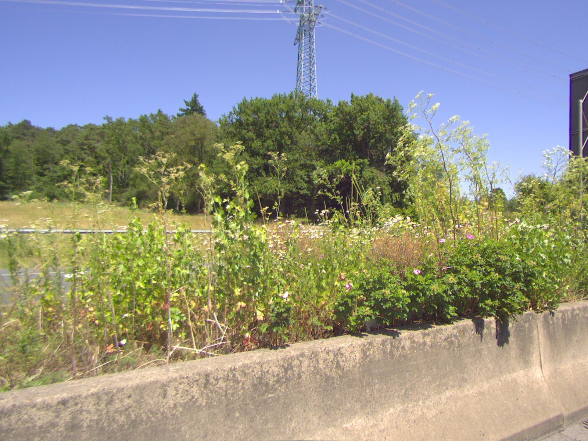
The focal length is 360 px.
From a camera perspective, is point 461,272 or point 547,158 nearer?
point 461,272

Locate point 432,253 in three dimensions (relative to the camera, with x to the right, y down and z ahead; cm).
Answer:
(106, 24, 273)

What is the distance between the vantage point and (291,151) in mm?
47446

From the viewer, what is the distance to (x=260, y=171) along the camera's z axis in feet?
152

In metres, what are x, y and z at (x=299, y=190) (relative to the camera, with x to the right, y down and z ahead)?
(0.80, -3.81, 47.54)

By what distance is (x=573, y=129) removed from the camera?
6.22 m

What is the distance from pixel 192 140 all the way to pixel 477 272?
60461 millimetres

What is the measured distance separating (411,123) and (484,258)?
118 centimetres

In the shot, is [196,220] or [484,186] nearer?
[196,220]

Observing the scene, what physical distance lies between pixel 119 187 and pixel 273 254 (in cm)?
8494

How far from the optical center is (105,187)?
79.9m

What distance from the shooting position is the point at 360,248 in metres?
3.08

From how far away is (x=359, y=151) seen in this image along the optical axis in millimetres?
49306

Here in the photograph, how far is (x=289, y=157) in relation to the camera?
4572cm

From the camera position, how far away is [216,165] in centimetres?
6039

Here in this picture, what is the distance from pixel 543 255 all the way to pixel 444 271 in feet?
4.44

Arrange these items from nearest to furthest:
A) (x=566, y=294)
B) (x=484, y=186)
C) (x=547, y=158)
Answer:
(x=484, y=186) → (x=566, y=294) → (x=547, y=158)

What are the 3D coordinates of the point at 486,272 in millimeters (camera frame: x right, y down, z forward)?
(1524, 396, 2805)

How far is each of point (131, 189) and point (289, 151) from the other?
126ft

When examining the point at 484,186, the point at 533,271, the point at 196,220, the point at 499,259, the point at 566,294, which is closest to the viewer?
the point at 196,220

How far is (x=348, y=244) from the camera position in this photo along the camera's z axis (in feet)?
9.46

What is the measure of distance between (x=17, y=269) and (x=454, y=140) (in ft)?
11.1

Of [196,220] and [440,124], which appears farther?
[440,124]
